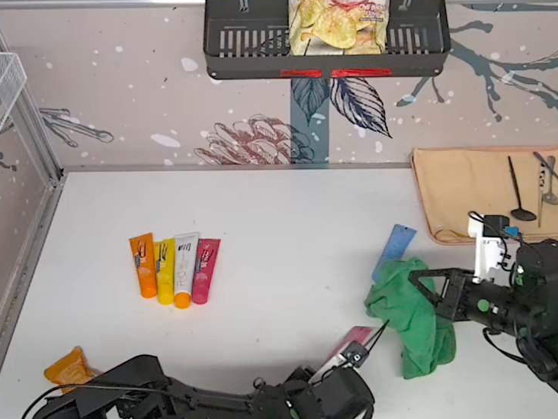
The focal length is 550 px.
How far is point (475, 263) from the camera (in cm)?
73.9
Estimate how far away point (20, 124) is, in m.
1.155
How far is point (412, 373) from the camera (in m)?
0.890
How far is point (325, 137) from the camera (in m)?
1.242
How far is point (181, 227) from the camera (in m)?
1.127
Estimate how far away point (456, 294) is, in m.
0.718
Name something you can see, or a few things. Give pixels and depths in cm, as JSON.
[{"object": "yellow toothpaste tube", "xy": [165, 250], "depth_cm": 108.2}, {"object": "black ladle", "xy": [521, 214], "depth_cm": 114.2}, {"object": "orange toothpaste tube", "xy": [143, 247], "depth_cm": 108.7}]
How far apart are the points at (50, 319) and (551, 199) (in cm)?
101.4
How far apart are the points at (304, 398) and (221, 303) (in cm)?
34.5
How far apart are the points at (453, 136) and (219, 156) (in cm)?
52.9
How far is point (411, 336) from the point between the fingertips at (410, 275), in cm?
9.1
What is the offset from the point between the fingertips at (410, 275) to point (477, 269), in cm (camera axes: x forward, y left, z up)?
-8.5, -7.0, 1.7
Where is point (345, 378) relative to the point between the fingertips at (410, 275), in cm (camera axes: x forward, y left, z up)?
-12.8, 10.9, -11.5
